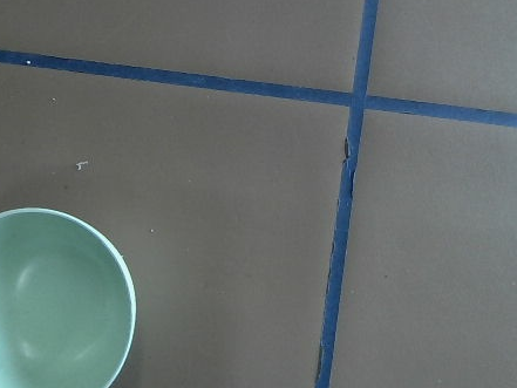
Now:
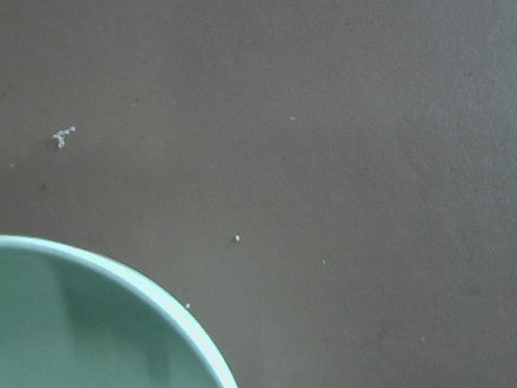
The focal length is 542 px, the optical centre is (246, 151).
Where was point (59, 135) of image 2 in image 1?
[79, 164]
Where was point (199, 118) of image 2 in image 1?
[147, 171]
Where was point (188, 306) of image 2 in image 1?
[122, 256]
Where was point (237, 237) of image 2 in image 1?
[152, 230]
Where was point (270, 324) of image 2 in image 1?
[157, 271]
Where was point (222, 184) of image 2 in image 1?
[150, 203]
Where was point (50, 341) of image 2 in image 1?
[56, 258]
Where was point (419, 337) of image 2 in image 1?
[221, 290]
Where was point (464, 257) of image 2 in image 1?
[249, 259]
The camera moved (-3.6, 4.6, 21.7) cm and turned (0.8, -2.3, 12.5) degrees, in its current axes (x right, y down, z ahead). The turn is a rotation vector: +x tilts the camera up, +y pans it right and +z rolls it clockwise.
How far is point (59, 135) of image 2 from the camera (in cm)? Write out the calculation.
Same point in image 1: (79, 164)
Lens distortion: small
With the camera's turn undone = (79, 164) rotated by (-0.8, 2.3, -12.5) degrees = (110, 204)
Shift in y = 204 − 135 = 69 px
Pixels from centre = 204 − 151 = 53 px
Depth = (focal length × move down − pixels from centre × move ahead) ÷ shift = (542 × 4.6 − 53 × 21.7) ÷ 69 = (2493.2 − 1150.1) ÷ 69 = 1343.1 ÷ 69 = 19.5 cm
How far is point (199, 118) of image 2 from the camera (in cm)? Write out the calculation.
Same point in image 1: (147, 171)
Lens distortion: small
With the camera's turn undone = (147, 171) rotated by (-0.8, 2.3, -12.5) degrees = (177, 197)
Shift in y = 197 − 118 = 79 px
Pixels from centre = 197 − 151 = 46 px
Depth = (focal length × move down − pixels from centre × move ahead) ÷ shift = (542 × 4.6 − 46 × 21.7) ÷ 79 = (2493.2 − 998.2) ÷ 79 = 1495 ÷ 79 = 18.9 cm
